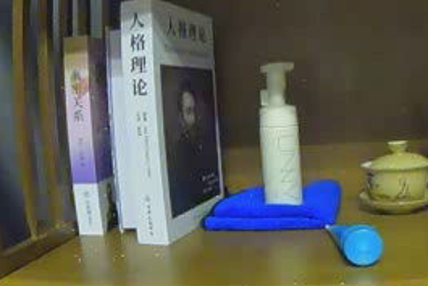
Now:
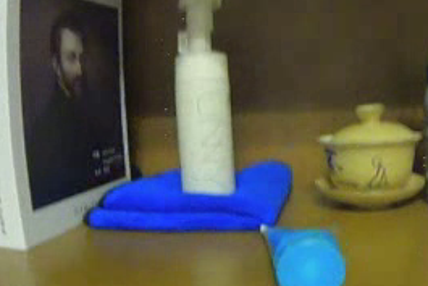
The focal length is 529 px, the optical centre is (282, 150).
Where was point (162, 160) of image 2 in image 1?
[247, 180]
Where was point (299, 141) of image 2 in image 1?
[347, 165]
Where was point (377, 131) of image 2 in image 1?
[402, 159]
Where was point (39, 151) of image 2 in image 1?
[174, 178]
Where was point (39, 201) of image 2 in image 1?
[176, 212]
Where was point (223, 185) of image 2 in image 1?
[295, 198]
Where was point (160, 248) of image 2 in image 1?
[255, 241]
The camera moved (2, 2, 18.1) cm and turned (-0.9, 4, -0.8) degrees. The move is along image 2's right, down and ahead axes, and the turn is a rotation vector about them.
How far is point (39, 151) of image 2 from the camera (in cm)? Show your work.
Match in image 1: (174, 178)
Lens distortion: too large to triangulate
Depth ≈ 33.2 cm
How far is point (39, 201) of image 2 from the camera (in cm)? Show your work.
Match in image 1: (176, 212)
Lens distortion: too large to triangulate
Depth ≈ 32.9 cm
